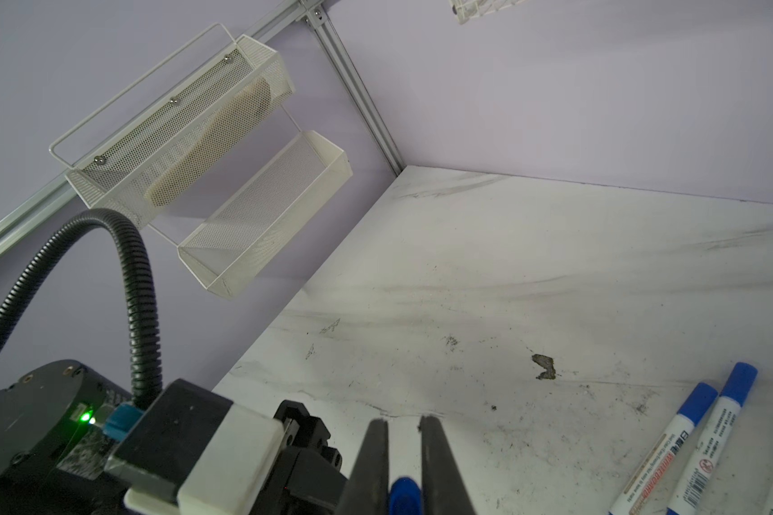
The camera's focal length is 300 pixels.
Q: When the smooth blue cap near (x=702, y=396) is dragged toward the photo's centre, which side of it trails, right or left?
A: Right
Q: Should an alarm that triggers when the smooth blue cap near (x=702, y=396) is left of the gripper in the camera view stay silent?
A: Yes
